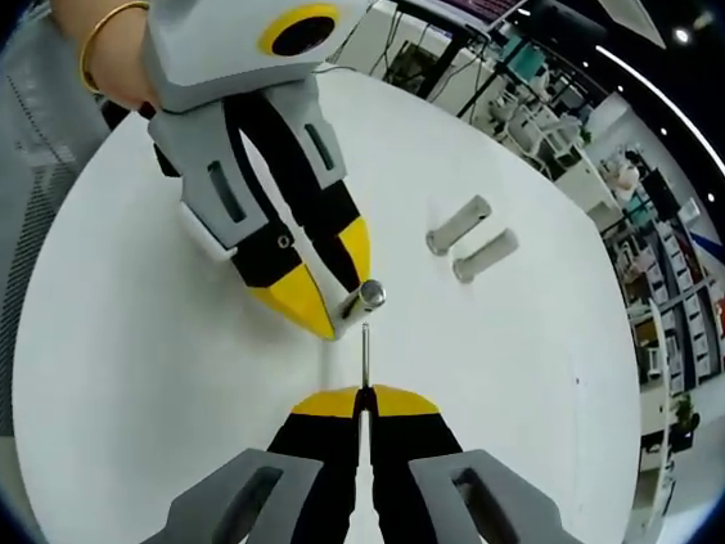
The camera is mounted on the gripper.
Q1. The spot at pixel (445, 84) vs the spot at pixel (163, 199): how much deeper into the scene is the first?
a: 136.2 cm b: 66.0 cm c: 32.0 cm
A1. a: 136.2 cm

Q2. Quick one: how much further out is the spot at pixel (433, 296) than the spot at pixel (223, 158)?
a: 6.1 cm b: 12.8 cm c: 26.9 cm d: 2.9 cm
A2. b: 12.8 cm

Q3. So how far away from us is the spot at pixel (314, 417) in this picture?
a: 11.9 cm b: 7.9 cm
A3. b: 7.9 cm

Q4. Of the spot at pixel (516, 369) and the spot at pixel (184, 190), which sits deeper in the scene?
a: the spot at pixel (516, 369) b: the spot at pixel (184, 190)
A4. a: the spot at pixel (516, 369)

